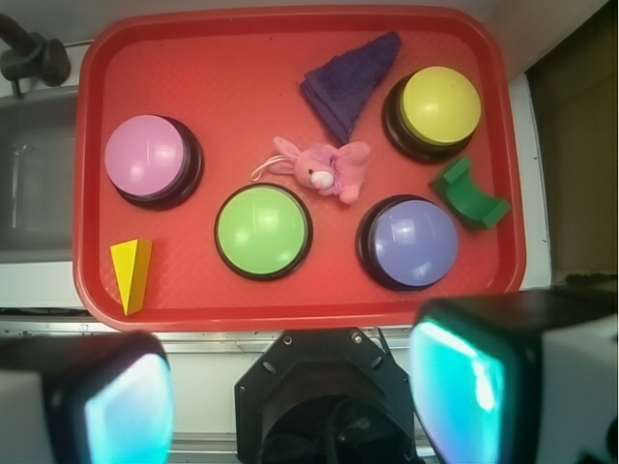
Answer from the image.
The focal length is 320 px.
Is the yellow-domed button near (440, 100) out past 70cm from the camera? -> No.
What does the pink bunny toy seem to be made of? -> Soft plush fabric
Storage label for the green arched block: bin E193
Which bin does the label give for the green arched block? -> Bin E193
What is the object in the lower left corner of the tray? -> It is a yellow wedge-shaped block.
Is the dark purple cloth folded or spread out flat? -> The purple cloth is folded.
